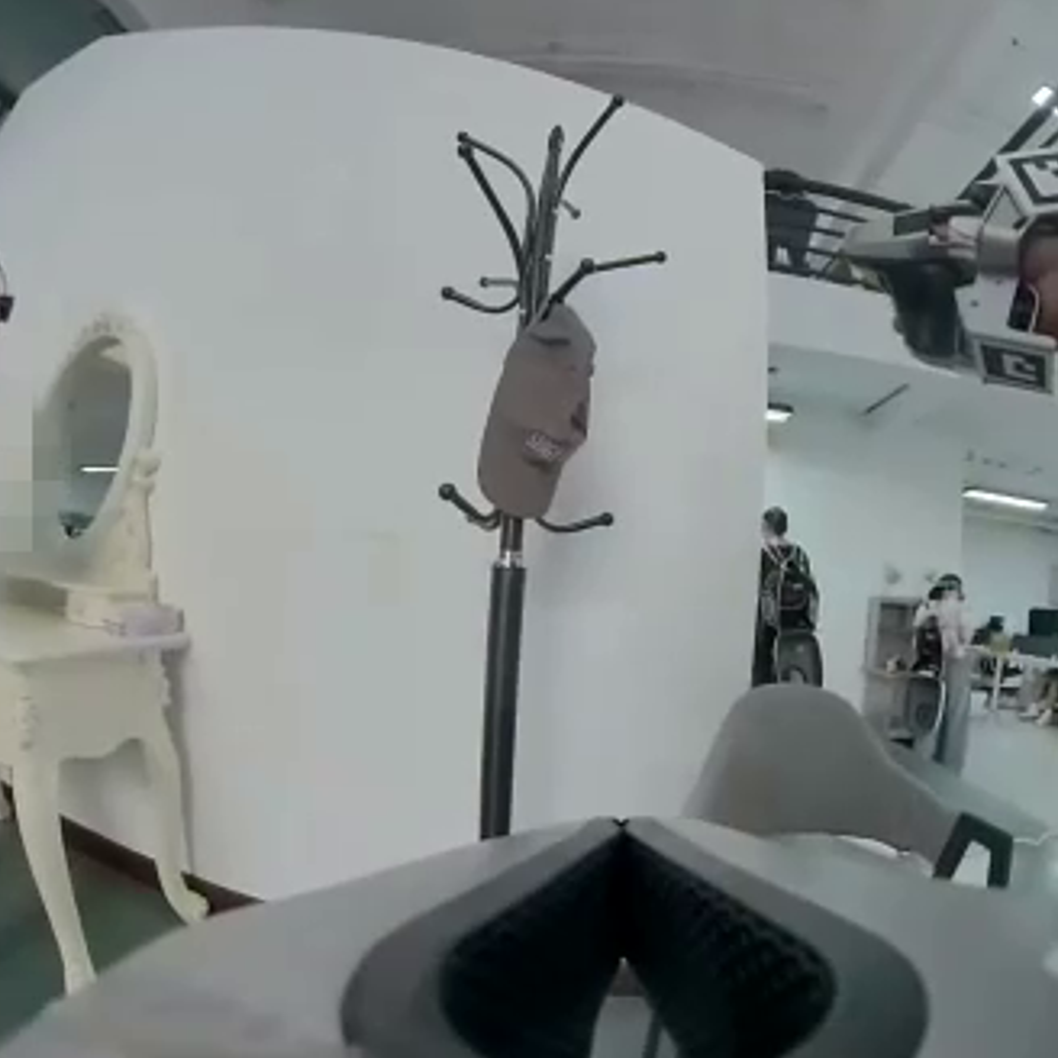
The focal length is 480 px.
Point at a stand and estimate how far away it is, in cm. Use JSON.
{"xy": [533, 298], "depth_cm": 64.7}
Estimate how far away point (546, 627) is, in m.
0.886
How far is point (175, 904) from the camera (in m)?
0.809
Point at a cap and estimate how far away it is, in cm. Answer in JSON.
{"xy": [533, 430], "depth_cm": 57.6}
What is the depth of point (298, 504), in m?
0.928
